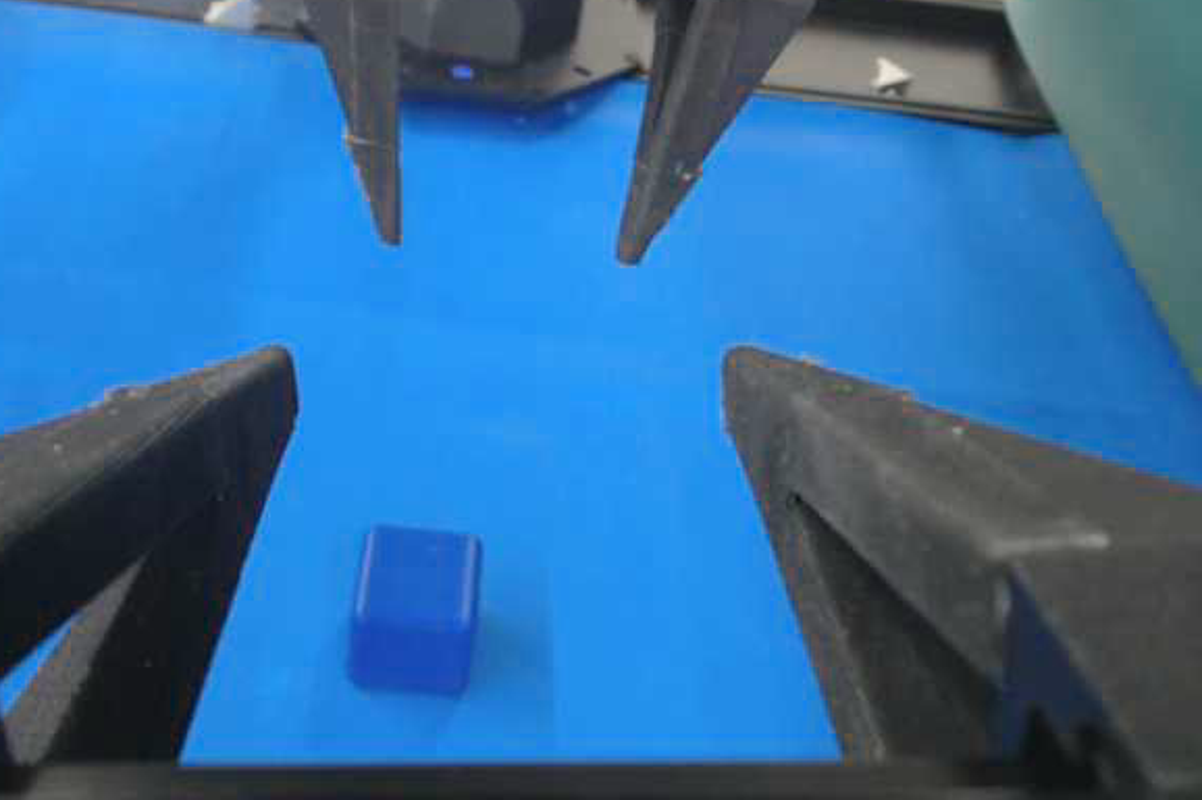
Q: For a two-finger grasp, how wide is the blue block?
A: Somewhere near 3.9 cm.
